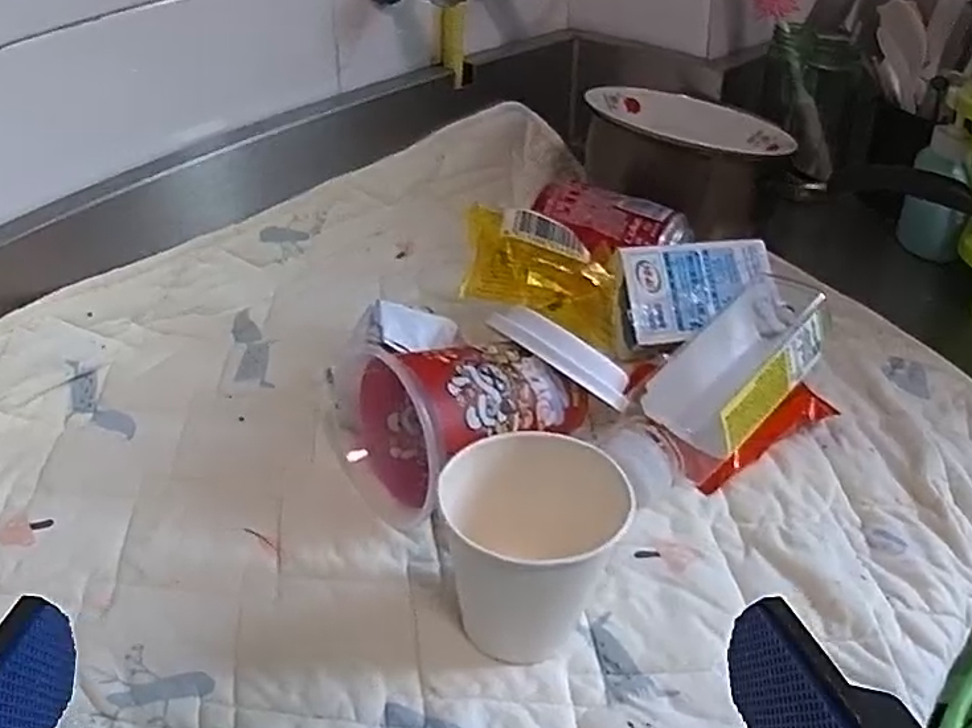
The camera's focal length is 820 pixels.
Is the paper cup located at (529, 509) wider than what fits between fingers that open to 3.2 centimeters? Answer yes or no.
Yes.
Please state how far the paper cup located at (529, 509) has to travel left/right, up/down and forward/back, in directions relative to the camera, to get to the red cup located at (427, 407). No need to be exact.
4 centimeters to the left, 4 centimeters up, 3 centimeters forward.
